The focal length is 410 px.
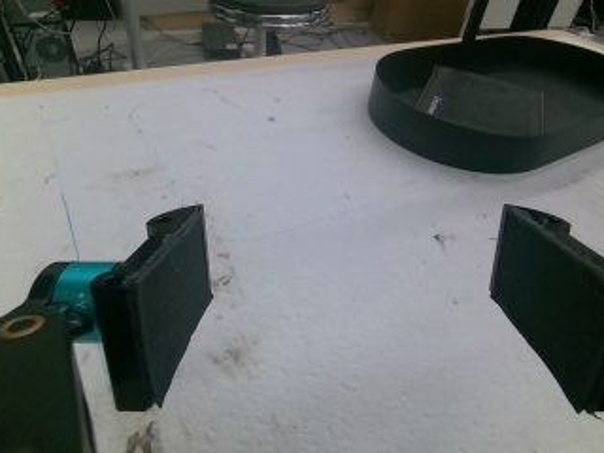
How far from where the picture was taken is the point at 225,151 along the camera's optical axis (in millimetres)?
273

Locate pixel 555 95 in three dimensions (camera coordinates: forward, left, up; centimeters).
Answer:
(40.3, -25.7, 13.3)

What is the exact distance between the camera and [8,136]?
26.6cm

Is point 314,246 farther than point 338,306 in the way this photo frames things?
Yes

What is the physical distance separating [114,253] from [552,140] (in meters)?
0.28

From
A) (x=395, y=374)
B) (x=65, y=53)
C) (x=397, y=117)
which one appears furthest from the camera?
(x=65, y=53)

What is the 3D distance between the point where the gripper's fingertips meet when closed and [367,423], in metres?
0.07

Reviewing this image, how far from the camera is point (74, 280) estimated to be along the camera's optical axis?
0.08 meters

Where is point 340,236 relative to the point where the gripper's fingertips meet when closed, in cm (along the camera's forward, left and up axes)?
(10.6, -0.7, 0.2)

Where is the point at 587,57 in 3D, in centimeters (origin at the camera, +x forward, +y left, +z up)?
(42.1, -30.3, 17.9)

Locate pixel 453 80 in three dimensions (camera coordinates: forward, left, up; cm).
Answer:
(35.5, -13.4, 12.9)

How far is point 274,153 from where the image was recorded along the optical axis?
275mm

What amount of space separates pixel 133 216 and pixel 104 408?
10.5cm

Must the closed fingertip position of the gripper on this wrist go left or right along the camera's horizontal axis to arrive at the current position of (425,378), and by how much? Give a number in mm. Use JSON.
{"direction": "right", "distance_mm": 36}

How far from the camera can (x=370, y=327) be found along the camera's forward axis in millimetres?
177

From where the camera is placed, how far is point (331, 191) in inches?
9.79

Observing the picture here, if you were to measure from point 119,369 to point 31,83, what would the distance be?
337 mm

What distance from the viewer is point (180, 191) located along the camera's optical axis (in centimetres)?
23.7

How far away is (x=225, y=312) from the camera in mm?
178

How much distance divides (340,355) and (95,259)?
12.2 cm

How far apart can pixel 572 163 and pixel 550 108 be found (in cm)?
10.2

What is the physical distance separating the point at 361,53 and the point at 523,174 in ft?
0.78

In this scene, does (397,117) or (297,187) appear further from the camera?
(397,117)

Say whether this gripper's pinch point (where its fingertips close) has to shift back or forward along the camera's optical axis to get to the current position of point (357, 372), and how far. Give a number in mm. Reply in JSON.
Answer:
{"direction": "forward", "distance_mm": 48}

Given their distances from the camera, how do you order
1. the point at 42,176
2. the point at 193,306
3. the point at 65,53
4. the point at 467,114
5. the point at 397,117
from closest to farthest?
the point at 193,306
the point at 42,176
the point at 397,117
the point at 467,114
the point at 65,53

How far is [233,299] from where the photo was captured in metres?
0.18

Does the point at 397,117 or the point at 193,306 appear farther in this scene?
the point at 397,117
